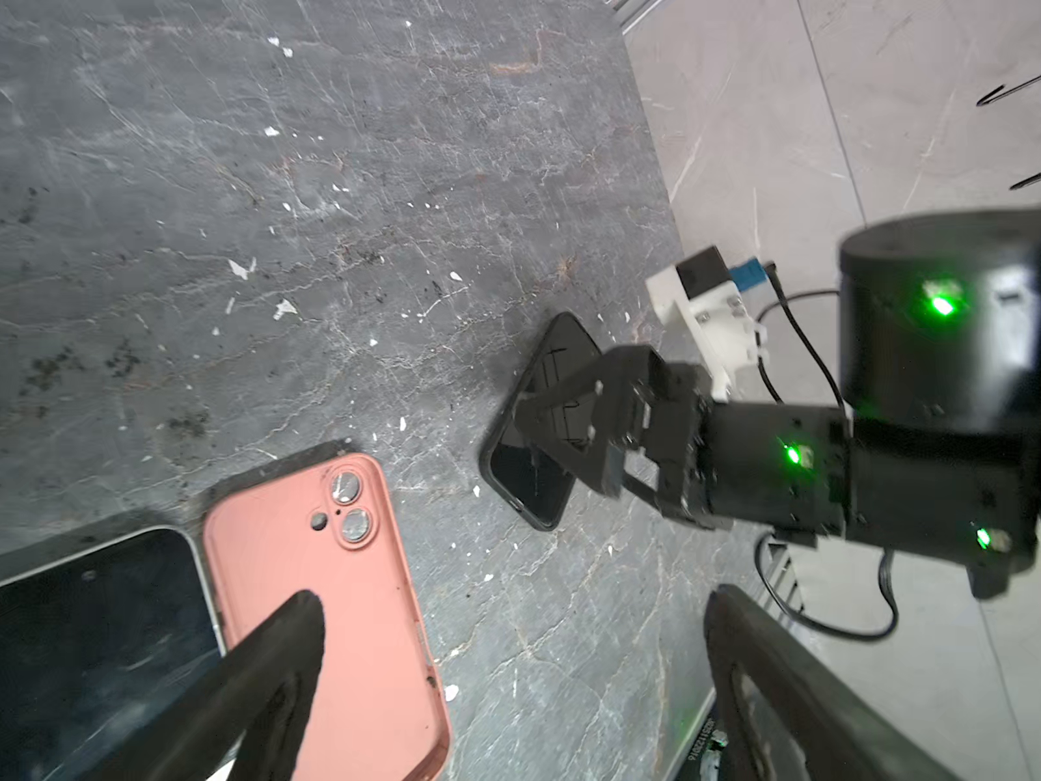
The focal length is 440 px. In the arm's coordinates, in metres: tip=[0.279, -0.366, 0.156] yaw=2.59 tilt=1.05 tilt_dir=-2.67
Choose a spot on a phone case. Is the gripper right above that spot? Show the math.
Phone case: at (377, 730)
Spot straight below the gripper: (296, 589)
Gap right in the picture ≈ 0.046 m
Gap up in the picture ≈ -0.057 m
Picture right, in the arm's axes = (cos(yaw), sin(yaw)) = (cos(2.59), sin(2.59)) = (-0.852, 0.524)
Picture up, in the arm's axes = (-sin(yaw), cos(yaw)) = (-0.524, -0.852)
Move = gap right · picture right + gap up · picture up = 0.046 · (-0.852, 0.524) + (-0.057) · (-0.524, -0.852) = (-0.009, 0.073) m
New position = tip + move = (0.279, -0.366) + (-0.009, 0.073) = (0.270, -0.293) m
Distance to move = √((-0.009)² + 0.073²) = 0.074 m
Lined up (within 0.02 m)? 0.074 ≥ 0.02, so no
